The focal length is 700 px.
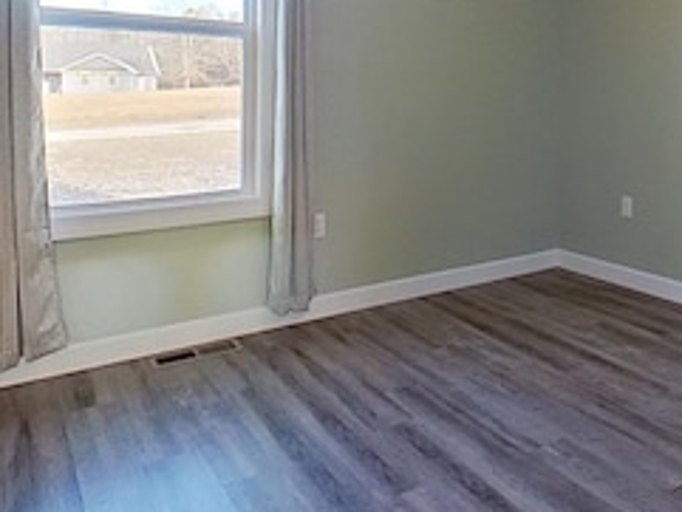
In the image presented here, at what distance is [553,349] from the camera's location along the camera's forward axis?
308 cm

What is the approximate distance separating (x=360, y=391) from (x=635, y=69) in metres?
2.40

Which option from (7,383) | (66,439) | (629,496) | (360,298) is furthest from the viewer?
(360,298)

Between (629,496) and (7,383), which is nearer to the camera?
(629,496)

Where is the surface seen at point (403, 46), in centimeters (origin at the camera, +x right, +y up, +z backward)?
(36, 114, -373)

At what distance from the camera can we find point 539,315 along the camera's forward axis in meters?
3.54

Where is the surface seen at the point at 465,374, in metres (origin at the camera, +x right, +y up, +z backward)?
(0.53, -0.48, -2.89)

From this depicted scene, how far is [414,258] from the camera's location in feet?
13.1

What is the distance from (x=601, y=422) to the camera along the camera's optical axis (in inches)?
93.7

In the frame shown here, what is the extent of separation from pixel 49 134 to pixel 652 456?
100 inches

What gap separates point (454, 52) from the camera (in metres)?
3.87

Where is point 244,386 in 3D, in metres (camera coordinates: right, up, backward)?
(-0.32, -0.49, -2.98)

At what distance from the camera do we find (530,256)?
172 inches

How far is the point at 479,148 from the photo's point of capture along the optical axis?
13.4 feet

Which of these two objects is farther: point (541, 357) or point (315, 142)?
point (315, 142)

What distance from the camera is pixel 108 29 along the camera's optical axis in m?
3.13

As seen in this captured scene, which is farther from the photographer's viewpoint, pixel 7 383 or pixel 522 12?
pixel 522 12

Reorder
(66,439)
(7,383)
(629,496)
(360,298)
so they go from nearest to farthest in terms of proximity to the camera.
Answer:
1. (629,496)
2. (66,439)
3. (7,383)
4. (360,298)

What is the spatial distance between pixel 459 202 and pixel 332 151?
2.86ft

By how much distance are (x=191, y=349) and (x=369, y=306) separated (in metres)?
0.91

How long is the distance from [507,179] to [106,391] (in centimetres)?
241

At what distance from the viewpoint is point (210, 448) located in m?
2.50

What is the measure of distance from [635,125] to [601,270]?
0.93 m
